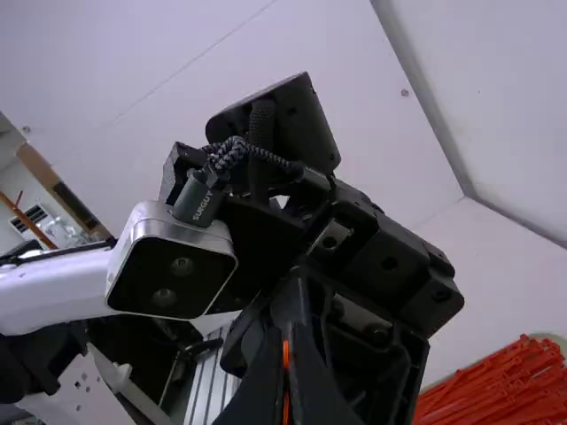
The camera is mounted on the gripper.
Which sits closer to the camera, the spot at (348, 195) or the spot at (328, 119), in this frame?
the spot at (348, 195)
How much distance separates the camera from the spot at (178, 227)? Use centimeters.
roughly 13.0 cm
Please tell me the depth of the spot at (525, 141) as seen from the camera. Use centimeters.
roughly 55.9 cm
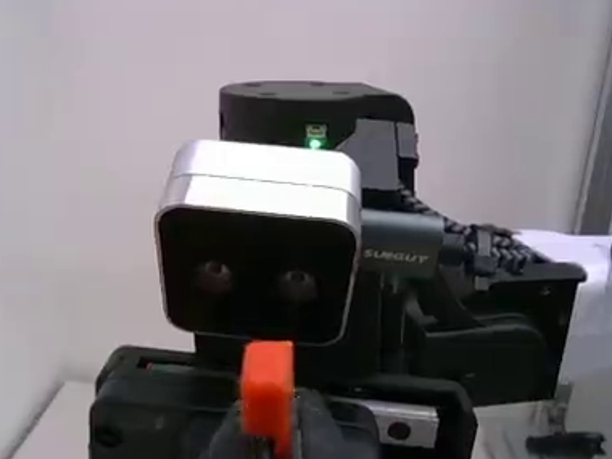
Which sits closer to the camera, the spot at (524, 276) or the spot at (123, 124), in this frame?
the spot at (524, 276)
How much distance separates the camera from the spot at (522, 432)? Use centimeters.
roughly 97.0 cm
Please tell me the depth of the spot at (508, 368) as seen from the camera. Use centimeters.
roughly 24.8 cm
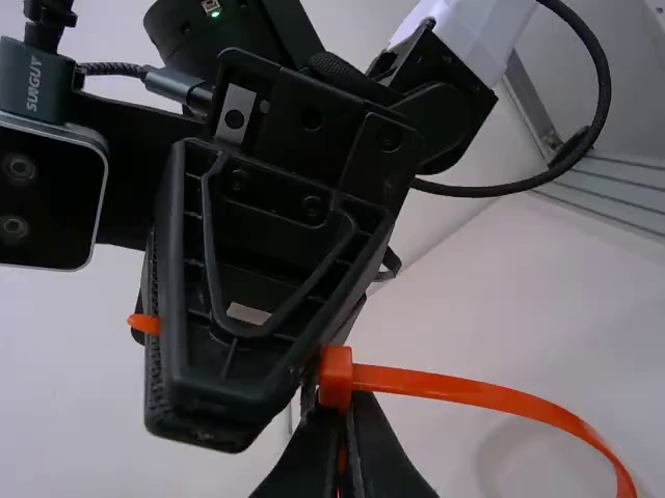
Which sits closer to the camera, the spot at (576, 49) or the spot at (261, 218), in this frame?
the spot at (261, 218)
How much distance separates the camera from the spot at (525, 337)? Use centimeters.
roughly 58.6 cm
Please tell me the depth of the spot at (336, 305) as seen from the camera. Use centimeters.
roughly 8.4 cm
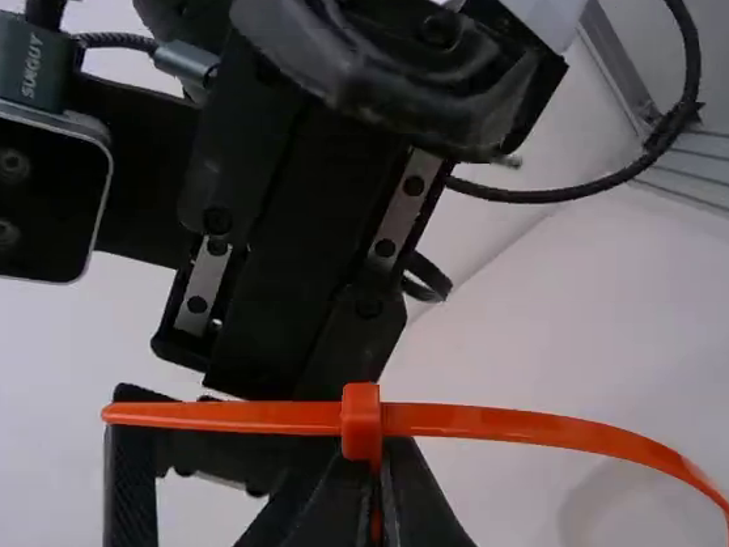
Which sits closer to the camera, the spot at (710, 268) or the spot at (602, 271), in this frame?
the spot at (710, 268)
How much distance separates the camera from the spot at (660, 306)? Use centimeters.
roughly 60.0 cm
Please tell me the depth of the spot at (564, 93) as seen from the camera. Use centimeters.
roughly 84.1 cm
